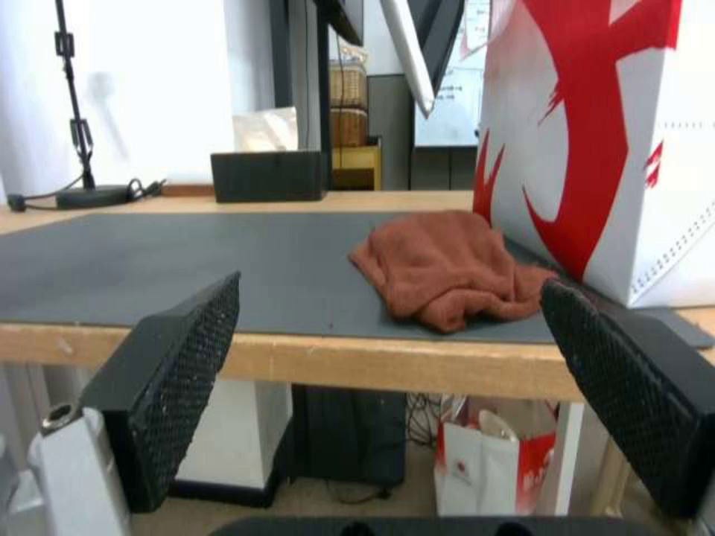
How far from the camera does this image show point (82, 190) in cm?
79.9

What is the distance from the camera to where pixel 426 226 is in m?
0.329

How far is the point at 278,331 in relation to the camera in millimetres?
254

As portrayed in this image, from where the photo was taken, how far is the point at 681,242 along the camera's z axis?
0.254 metres

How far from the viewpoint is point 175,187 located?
35.32 inches

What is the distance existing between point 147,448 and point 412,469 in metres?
1.201

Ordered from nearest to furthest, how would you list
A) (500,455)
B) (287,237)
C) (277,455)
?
1. (287,237)
2. (500,455)
3. (277,455)

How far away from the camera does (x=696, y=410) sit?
0.221ft

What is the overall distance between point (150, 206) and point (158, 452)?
79.8cm

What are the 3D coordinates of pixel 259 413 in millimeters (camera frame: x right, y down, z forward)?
(-280, 330, 1105)

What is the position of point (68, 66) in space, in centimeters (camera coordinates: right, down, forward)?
(-65.6, -35.3, 84.8)

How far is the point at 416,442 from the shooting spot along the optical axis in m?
1.239

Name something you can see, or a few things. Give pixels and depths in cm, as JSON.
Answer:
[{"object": "small red-and-white bag", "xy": [492, 462], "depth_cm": 85.4}, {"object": "towel", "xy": [447, 269], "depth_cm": 24.8}]

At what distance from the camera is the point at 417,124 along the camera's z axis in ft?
7.525

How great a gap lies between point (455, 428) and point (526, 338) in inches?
30.45

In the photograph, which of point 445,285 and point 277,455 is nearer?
point 445,285

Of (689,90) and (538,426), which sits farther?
(538,426)

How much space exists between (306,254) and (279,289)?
0.316ft
